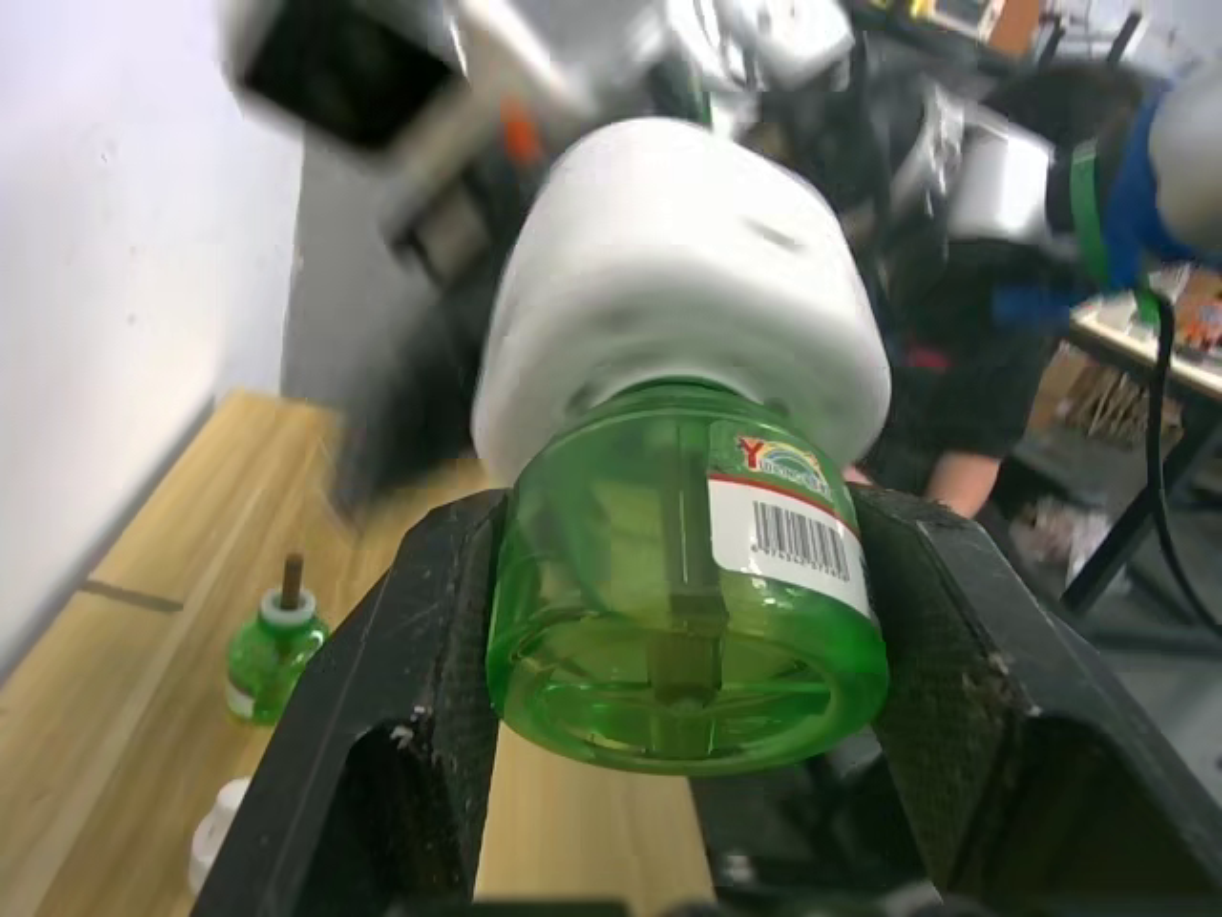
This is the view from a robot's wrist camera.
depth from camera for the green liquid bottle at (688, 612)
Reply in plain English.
From the viewpoint of this photo, the green liquid bottle at (688, 612) is 2.5in away.
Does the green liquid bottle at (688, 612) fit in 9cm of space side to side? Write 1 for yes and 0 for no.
1
